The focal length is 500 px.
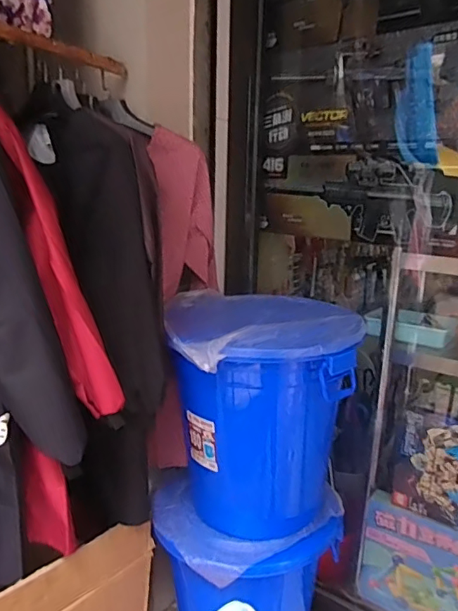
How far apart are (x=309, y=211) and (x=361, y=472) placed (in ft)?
3.384

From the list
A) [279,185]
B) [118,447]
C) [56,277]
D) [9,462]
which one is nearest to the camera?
[56,277]

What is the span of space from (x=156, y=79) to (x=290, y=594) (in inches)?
58.34

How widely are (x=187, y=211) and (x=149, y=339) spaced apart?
0.394 meters

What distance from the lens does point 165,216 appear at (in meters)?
1.308

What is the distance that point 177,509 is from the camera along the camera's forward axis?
1.402 meters

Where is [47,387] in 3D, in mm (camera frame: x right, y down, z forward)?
(-325, 148, 915)

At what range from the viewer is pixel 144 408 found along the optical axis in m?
1.114

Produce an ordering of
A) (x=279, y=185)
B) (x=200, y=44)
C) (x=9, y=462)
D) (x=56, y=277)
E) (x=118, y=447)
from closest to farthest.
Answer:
(x=56, y=277) < (x=9, y=462) < (x=118, y=447) < (x=200, y=44) < (x=279, y=185)

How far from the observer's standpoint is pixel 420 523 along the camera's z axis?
1453mm

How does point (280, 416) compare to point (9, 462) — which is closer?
point (9, 462)

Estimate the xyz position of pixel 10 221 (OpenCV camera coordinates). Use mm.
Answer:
(-377, -144, 899)

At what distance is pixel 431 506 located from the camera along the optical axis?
1.434 metres

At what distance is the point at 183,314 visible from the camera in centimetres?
131.1

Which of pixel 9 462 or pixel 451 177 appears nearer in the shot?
pixel 9 462

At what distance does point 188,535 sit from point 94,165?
0.937 m

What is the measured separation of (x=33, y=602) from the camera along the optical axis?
1085 mm

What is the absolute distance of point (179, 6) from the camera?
4.453 feet

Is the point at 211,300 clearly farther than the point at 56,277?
Yes

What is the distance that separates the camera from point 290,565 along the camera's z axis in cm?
136.8

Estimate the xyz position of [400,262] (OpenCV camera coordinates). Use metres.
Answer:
(0.484, -0.121, 1.404)

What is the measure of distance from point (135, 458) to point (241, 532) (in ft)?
1.137

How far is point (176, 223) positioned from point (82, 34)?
1.818 feet
